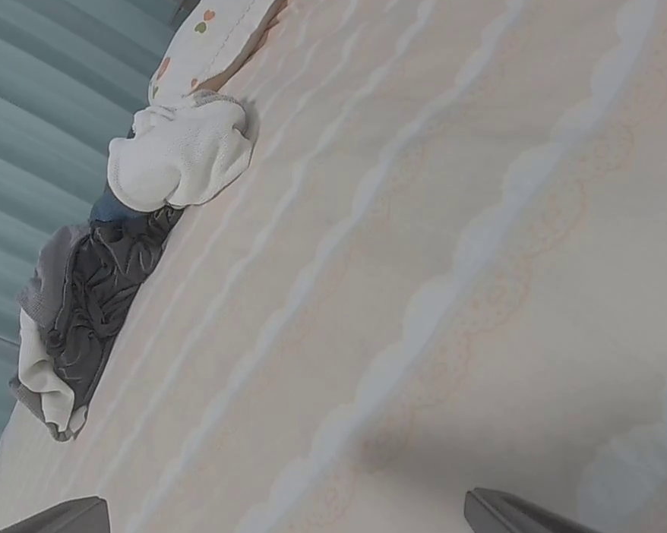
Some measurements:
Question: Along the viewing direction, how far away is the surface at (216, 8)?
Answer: 0.575 m.

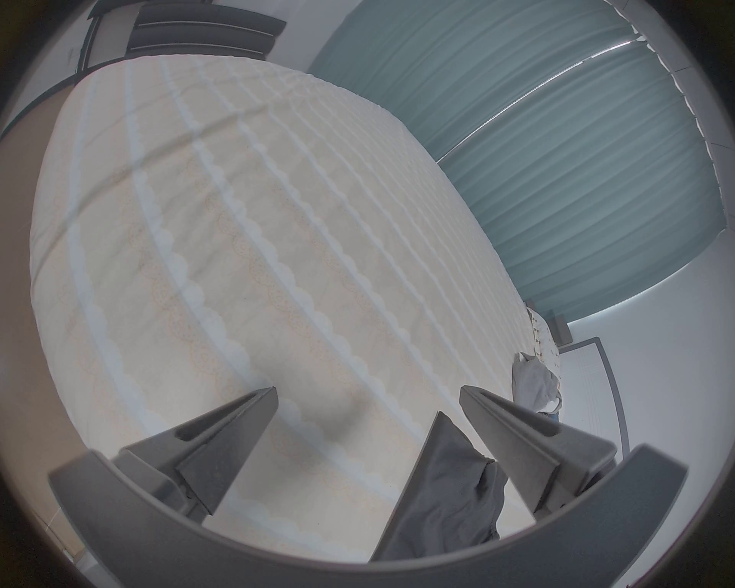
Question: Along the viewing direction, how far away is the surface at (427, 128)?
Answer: 1.153 m.

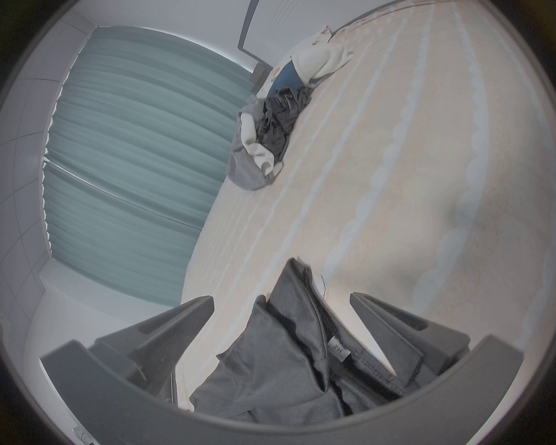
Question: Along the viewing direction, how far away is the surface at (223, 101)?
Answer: 1.113 m.

